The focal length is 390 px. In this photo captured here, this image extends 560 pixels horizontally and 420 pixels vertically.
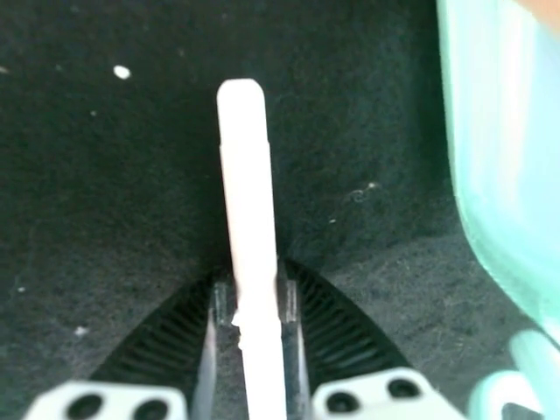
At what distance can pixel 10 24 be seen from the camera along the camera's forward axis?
0.091 m

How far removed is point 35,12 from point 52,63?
0.012 metres

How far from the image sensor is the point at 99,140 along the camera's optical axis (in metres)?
0.105

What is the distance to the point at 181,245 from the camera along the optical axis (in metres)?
0.122

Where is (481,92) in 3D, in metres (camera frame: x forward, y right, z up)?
(0.124, 0.060, 0.037)

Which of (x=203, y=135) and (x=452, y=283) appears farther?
(x=452, y=283)

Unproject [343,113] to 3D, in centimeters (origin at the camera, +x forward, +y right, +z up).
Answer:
(11.7, 1.6, 2.9)

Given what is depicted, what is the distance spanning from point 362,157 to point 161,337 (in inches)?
3.04

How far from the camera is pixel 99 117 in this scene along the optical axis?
103 mm

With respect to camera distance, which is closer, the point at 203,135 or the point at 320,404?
the point at 320,404

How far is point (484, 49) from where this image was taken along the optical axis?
0.389 ft

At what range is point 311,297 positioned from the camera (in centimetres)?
10.9

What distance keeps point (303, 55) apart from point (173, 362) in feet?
0.276

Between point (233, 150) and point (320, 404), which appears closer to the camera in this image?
point (320, 404)

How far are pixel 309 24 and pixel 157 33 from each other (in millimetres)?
39

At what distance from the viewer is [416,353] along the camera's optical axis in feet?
0.542

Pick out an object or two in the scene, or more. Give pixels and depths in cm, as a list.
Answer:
- white pen (247, 220): 12.1 cm

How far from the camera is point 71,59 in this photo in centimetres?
9.7
